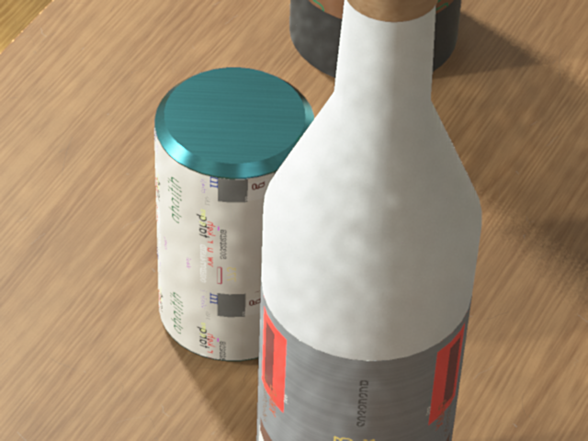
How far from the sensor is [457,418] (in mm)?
876

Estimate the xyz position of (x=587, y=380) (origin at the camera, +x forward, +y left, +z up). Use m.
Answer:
(0.893, -0.130, -0.071)

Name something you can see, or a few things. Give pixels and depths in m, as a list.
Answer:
- can [219,202]: 0.818 m

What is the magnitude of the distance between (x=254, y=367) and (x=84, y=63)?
0.218 metres

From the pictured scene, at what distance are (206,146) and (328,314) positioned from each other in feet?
0.482

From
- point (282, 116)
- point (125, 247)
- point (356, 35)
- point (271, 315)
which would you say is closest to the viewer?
point (356, 35)

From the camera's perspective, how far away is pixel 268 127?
2.699 feet

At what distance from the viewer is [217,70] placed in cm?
84.6

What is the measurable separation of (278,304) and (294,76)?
1.103ft

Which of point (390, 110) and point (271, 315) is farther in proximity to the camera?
point (271, 315)

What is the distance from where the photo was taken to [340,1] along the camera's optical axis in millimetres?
990

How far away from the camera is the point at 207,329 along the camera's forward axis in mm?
876

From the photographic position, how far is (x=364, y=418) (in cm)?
72.4

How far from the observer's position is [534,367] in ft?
2.946

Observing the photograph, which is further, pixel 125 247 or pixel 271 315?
pixel 125 247

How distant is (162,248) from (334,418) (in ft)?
0.549

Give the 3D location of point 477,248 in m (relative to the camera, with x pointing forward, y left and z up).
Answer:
(0.700, -0.064, -0.010)

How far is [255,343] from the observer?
2.897 feet
